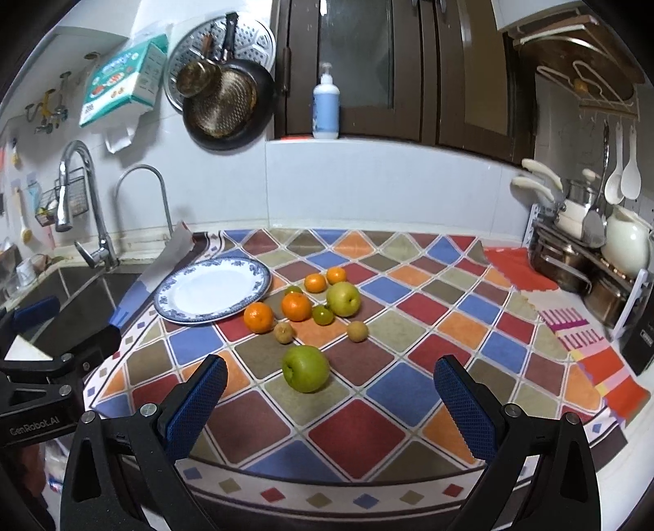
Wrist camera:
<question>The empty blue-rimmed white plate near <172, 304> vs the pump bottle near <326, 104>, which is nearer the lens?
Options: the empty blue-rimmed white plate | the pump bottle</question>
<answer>the empty blue-rimmed white plate</answer>
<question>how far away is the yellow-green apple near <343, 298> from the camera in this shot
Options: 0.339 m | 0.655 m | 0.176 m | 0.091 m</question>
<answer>0.339 m</answer>
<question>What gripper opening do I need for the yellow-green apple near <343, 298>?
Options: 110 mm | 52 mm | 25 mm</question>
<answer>52 mm</answer>
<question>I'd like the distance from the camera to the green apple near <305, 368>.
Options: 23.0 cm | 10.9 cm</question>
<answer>23.0 cm</answer>
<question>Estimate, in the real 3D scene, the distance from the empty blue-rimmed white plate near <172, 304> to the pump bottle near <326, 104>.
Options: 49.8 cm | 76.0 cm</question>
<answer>49.8 cm</answer>
